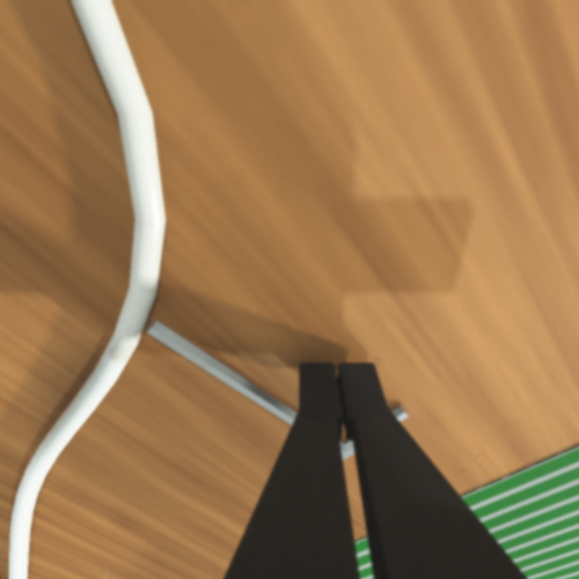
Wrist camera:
Of the point at (185, 559) and the hex key located at (240, 380), the manipulator's fingertips sit nearer to the hex key located at (240, 380).
The gripper is lined up with the point at (93, 538) once it moves 9.0 centimetres left and 8.4 centimetres down.
The distance from the camera to the point at (93, 538) is 13.8 centimetres.
